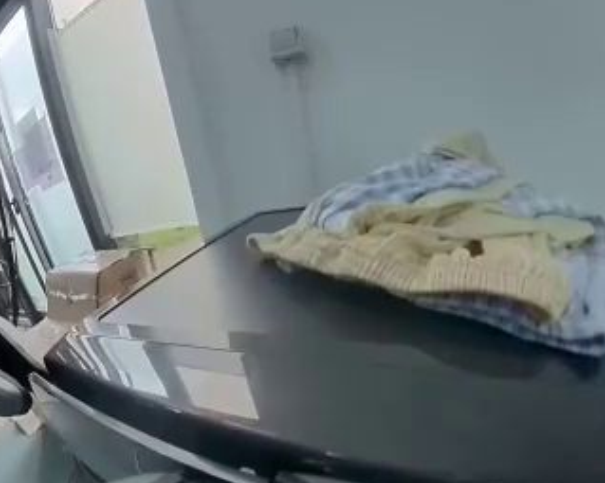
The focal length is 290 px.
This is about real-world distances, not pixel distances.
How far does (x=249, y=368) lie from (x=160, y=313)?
0.368ft

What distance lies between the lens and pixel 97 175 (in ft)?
4.569

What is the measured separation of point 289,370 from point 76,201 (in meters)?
1.851

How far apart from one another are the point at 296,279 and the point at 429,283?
10.6cm

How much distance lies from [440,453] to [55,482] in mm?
1439

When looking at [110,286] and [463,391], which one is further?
[110,286]

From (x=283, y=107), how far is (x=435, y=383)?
797 mm

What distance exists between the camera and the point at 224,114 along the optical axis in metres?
0.822

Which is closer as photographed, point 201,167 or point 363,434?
point 363,434

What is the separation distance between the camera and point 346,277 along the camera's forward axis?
18.2 cm

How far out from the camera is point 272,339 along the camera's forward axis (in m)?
0.148

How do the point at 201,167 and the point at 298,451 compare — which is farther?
the point at 201,167

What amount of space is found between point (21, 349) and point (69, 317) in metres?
1.207

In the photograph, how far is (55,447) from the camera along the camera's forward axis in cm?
74.6

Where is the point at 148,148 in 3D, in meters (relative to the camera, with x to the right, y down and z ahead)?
(-0.688, -0.477, 1.262)

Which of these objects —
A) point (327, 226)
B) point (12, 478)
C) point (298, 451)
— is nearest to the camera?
point (298, 451)

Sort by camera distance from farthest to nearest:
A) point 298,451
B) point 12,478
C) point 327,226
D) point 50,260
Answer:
point 50,260
point 12,478
point 327,226
point 298,451

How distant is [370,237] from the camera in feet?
0.619

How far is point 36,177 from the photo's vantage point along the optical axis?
4.807 ft

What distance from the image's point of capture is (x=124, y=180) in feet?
4.451

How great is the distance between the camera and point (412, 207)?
0.210 meters

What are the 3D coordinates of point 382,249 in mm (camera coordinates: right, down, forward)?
(47, 3, 174)

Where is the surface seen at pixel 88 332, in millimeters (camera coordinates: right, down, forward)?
(-169, 64, 177)
